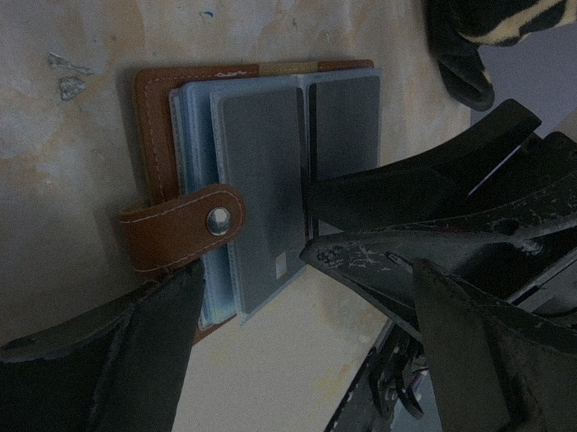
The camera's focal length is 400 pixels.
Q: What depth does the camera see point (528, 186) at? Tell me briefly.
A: 7.0 inches or so.
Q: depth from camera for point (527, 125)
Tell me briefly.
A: The camera is 7.2 inches from point (527, 125).
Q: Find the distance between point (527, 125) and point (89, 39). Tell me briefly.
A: Estimated: 7.2 inches.
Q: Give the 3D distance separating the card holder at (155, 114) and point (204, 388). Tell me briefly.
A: ~4.6 inches
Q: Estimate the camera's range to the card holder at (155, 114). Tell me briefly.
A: 5.0 inches or so.
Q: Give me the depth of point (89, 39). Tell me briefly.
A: Looks like 4.5 inches.
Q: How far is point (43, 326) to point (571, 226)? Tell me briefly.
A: Close to 7.0 inches.
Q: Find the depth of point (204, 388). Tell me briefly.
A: Maybe 6.9 inches.
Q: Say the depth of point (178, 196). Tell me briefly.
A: 5.4 inches from the camera.
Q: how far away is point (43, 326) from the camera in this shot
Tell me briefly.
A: Roughly 4.6 inches from the viewpoint.
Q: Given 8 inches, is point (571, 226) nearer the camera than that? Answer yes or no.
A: Yes.
